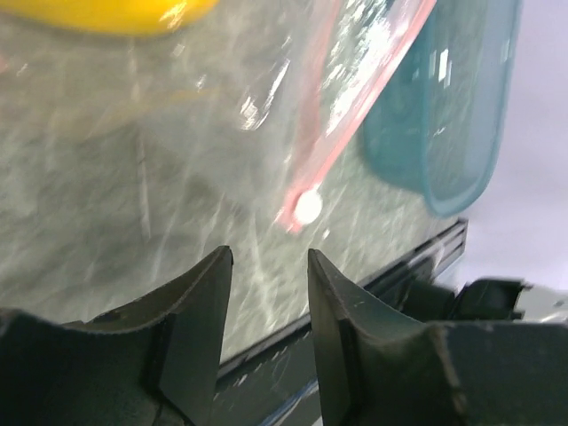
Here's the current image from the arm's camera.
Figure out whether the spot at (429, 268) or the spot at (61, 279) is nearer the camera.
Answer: The spot at (61, 279)
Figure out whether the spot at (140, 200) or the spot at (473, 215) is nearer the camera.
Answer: The spot at (140, 200)
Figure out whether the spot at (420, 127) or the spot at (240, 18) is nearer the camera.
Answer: The spot at (240, 18)
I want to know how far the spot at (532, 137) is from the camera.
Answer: 23.3 inches
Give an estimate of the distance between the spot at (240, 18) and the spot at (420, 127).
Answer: 5.9 inches
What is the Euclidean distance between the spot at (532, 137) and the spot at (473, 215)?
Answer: 6.7 inches
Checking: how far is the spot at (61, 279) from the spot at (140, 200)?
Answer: 2.1 inches
